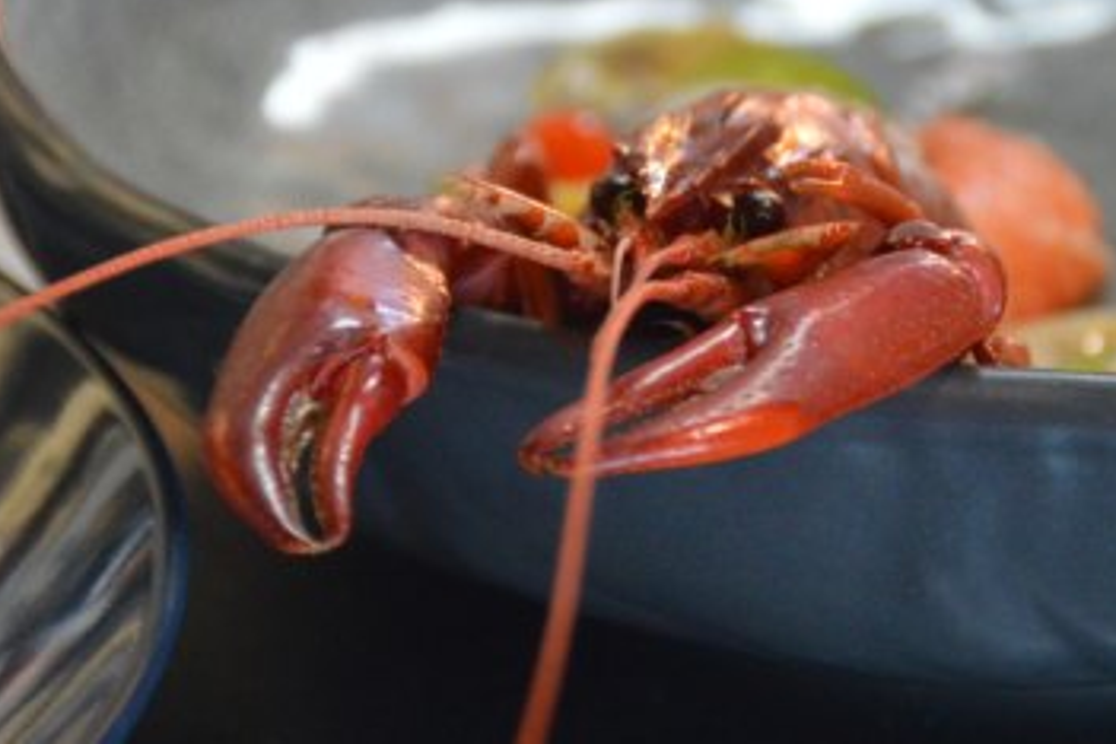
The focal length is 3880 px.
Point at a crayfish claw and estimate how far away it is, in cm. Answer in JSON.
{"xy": [793, 360], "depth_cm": 32.5}
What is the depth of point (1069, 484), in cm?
33.0
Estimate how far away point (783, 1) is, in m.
0.509
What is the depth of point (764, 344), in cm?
32.9
